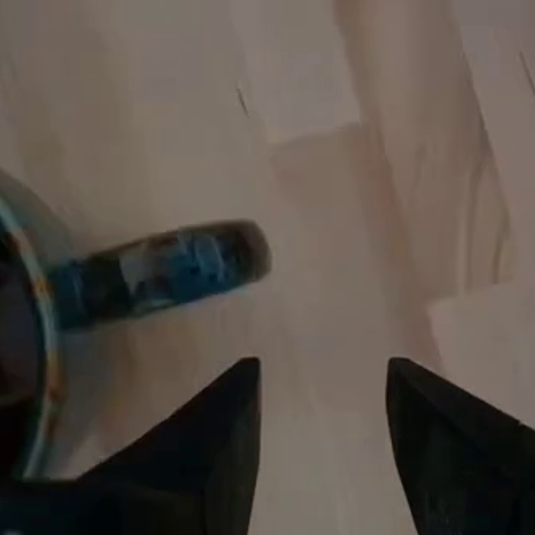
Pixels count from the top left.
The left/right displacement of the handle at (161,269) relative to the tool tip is 3.4 cm to the left.
